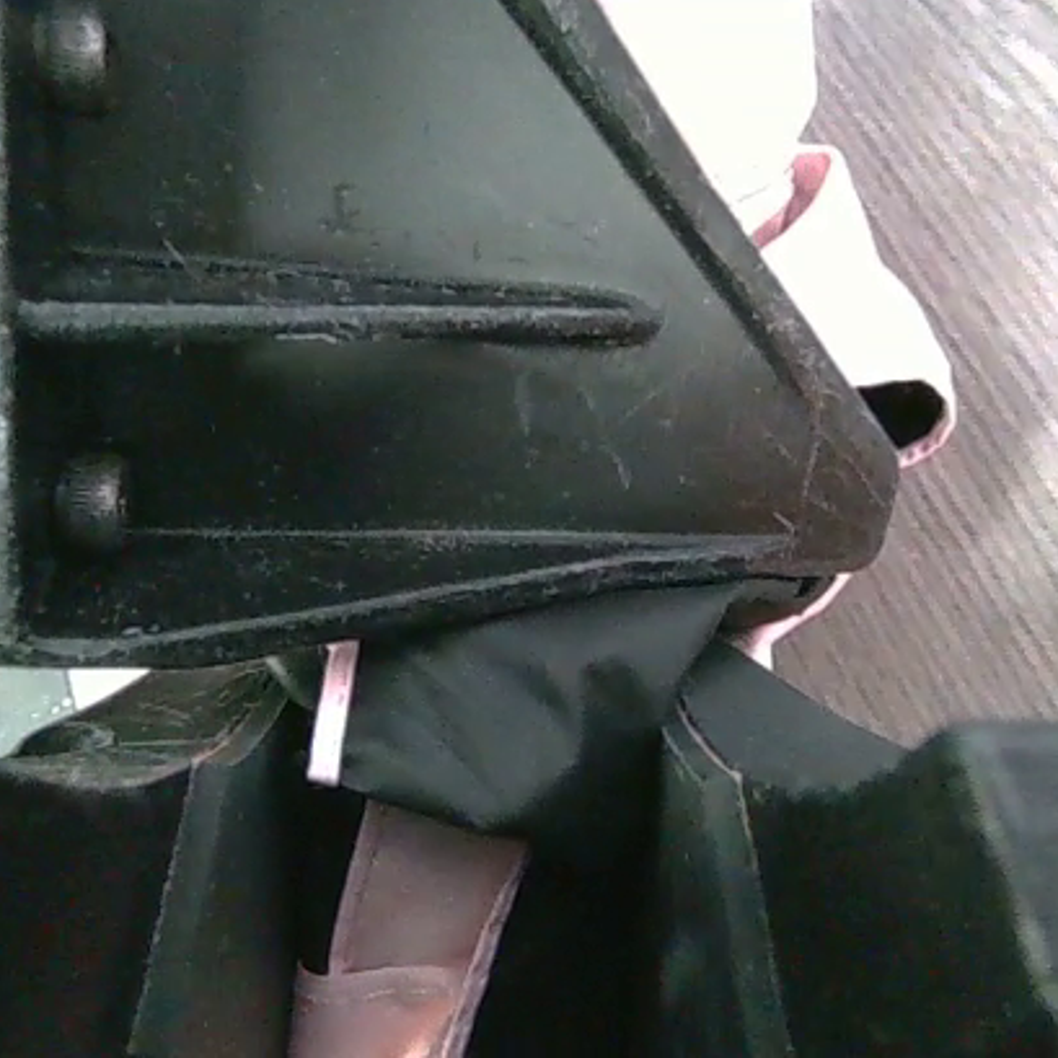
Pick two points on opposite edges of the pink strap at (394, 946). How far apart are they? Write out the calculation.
True span ≈ 1.6 cm
Opposite edges: (334, 927), (487, 976)
Span in pixels = √((487 - 334)² + (976 - 927)²) = 161 px
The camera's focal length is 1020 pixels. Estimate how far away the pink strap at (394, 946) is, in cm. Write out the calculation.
Distance from the camera = focal length · true span / span in pixels = 1020 · 1.6 / 161 = 10.1 cm
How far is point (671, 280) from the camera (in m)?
0.082
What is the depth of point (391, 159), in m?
0.072
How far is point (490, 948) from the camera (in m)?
0.100
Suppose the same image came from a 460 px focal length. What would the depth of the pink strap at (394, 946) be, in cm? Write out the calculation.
Distance from the camera = focal length · true span / span in pixels = 460 · 1.6 / 161 = 4.6 cm
